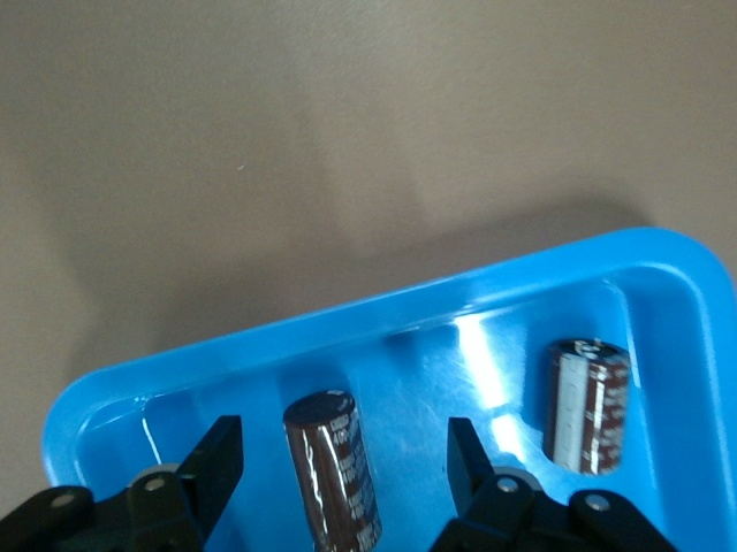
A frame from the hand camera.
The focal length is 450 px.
### How far does pixel x=251, y=216 lie from the point of view of this shot?
approx. 18.3 cm

### For this image, determine the depth of pixel x=109, y=166.
approx. 17.9 cm

### Say whether pixel x=260, y=166 is located less than 30 cm from the camera that shot this. Answer yes or no.
yes

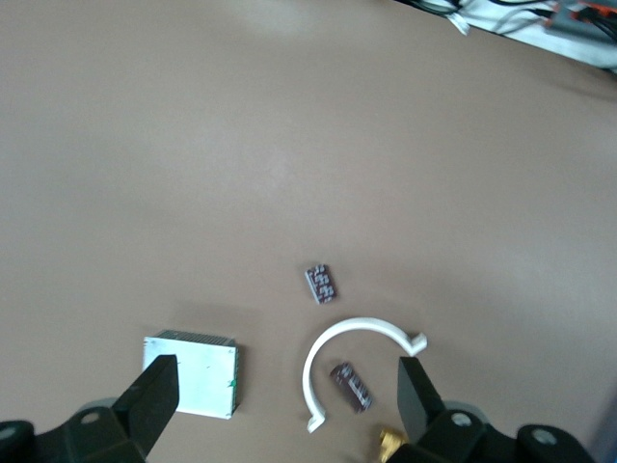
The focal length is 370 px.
### How far does pixel x=483, y=369 lie from the point of view of this shot?
approx. 49.8 cm

### For this image, determine the depth of pixel x=488, y=209.
approx. 49.1 cm

### Say whether pixel x=219, y=237 is located less than 22 cm from the camera that shot this. Answer yes or no.
no

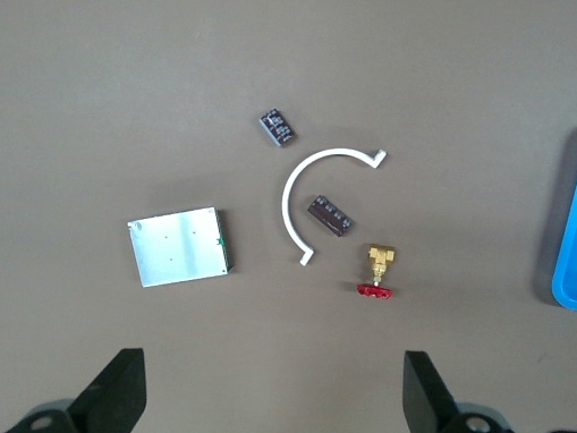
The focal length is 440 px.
### How far does pixel x=325, y=246 lie from the point of view of this shot?
approx. 65.6 cm

### For this image, determine the depth of pixel x=30, y=121.
approx. 66.7 cm

### Say whether pixel x=365, y=91 is located less than 80 cm from the camera that shot this. Answer yes or no.
yes

